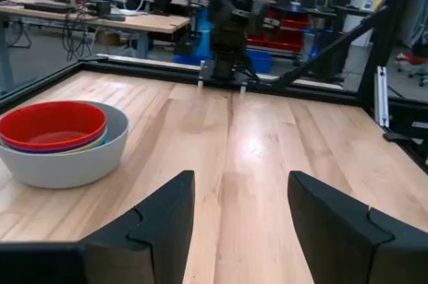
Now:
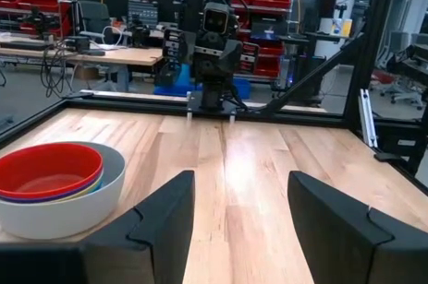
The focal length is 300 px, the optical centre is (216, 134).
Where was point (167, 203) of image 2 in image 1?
on the gripper
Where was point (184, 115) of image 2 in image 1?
[195, 84]
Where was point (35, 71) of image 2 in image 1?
[58, 35]
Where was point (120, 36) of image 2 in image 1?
[141, 2]
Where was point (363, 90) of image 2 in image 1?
[381, 68]
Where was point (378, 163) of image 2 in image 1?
[386, 143]
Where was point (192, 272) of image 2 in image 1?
hidden
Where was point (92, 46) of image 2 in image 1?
[113, 11]
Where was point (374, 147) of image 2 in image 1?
[385, 126]
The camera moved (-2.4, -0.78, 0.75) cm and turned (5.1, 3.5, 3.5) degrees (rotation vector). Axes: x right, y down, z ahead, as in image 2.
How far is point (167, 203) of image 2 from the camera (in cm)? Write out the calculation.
In image 1: it moves with the camera, so can't triangulate
Estimated depth ≈ 7.8 cm
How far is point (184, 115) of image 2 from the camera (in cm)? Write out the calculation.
In image 1: (195, 84)
Lens distortion: small
Corrected for the turn = (195, 84) rotated by (-5.1, -3.5, -3.5) degrees = (175, 113)
Parallax in x = 175 - 184 = -9 px, too small to triangulate
Estimated depth ≈ 76.3 cm
